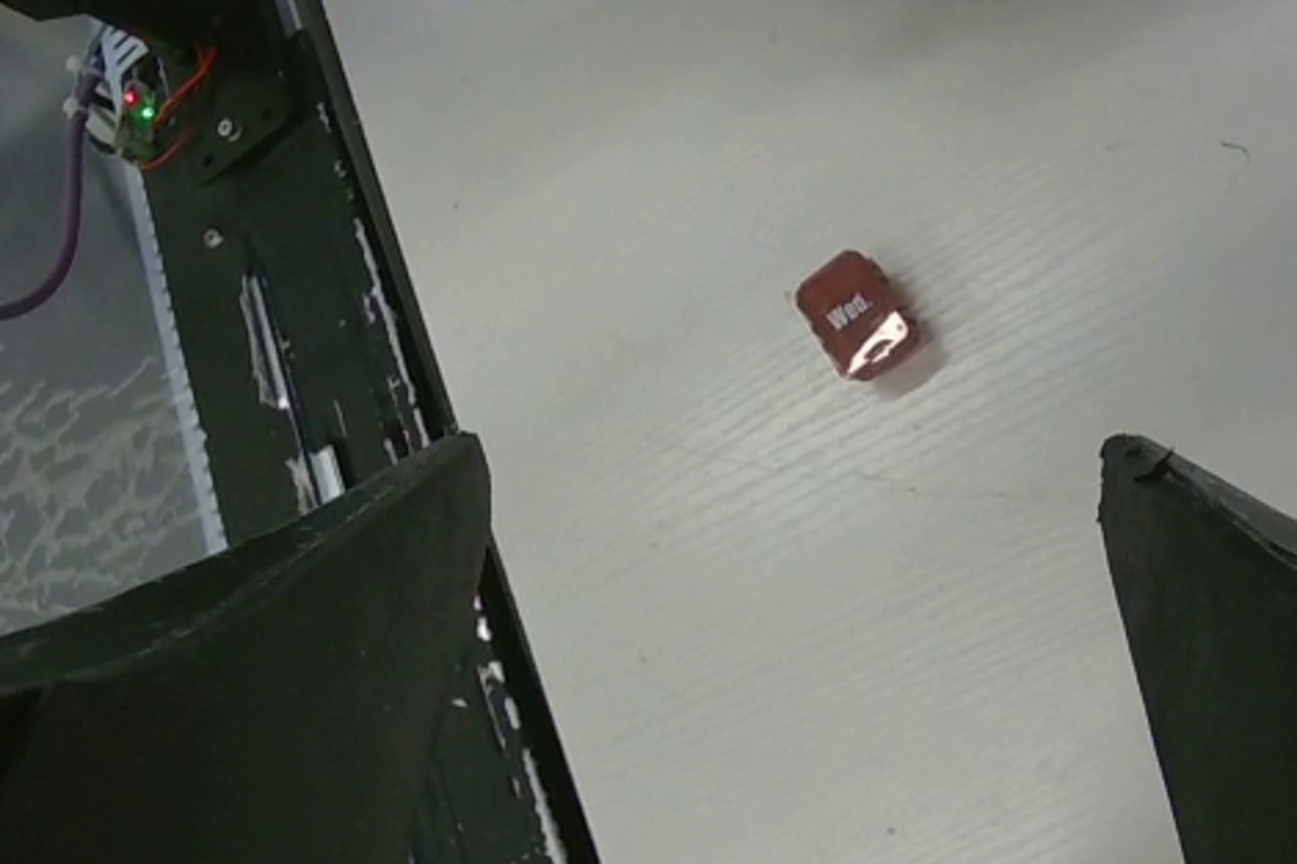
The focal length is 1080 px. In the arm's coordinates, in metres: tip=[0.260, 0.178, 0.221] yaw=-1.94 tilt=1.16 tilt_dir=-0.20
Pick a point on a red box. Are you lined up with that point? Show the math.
Red box: pixel (865, 324)
Spot straight below the gripper: (1044, 536)
Gap right in the picture ≈ -0.050 m
Gap up in the picture ≈ 0.069 m
Picture right, in the arm's axes = (cos(yaw), sin(yaw)) = (cos(-1.94), sin(-1.94)) = (-0.361, -0.933)
Picture up, in the arm's axes = (-sin(yaw), cos(yaw)) = (0.933, -0.361)
Move = gap right * picture right + gap up * picture up = -0.050 * (-0.361, -0.933) + 0.069 * (0.933, -0.361) = (0.082, 0.022) m
Target = tip + move = (0.260, 0.178) + (0.082, 0.022) = (0.342, 0.200) m
Distance to move = sqrt(0.082^2 + 0.022^2) = 0.085 m
Lined up (within 0.02 m)? 0.085 >= 0.02, so no
